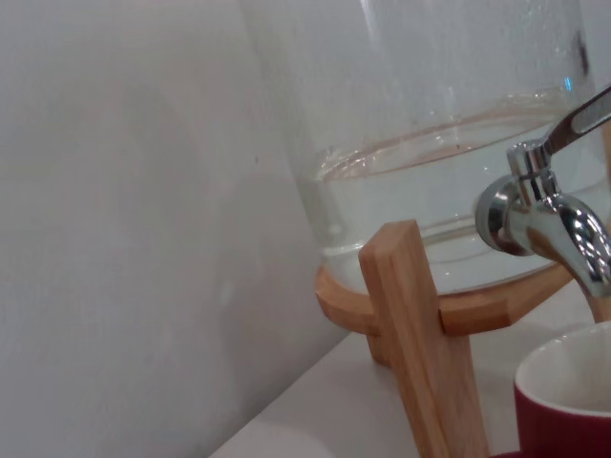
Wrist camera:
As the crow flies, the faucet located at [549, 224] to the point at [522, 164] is 0.023 m.
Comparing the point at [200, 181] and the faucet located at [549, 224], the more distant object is the point at [200, 181].
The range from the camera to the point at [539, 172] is 0.206 m.
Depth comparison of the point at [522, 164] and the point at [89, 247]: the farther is the point at [89, 247].
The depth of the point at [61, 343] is 0.312 m.
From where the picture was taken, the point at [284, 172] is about 0.438 m away.
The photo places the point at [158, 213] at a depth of 0.356 m.
